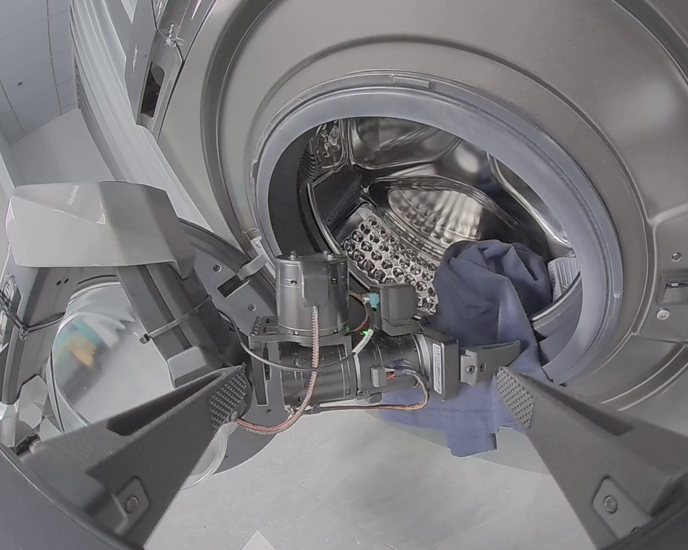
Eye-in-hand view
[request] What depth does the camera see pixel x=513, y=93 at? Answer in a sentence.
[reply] In this image, the depth of pixel x=513, y=93 is roughly 0.085m.
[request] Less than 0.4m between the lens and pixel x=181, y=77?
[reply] yes
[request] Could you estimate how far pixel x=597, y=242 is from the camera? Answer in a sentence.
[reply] The depth of pixel x=597, y=242 is 0.099m.
